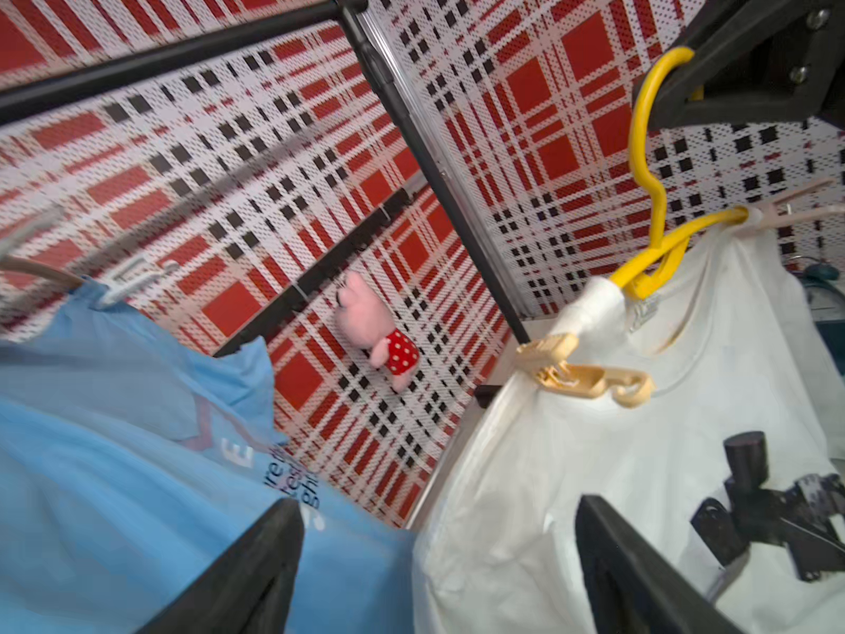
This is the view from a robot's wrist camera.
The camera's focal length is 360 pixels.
Distance of the beige plastic spring clothespin located at [584, 381] from the lens, in cm? 15.0
The beige plastic spring clothespin located at [584, 381], left or right of the fingertips, and how much, in cm? Use signs: + is right. 6.2
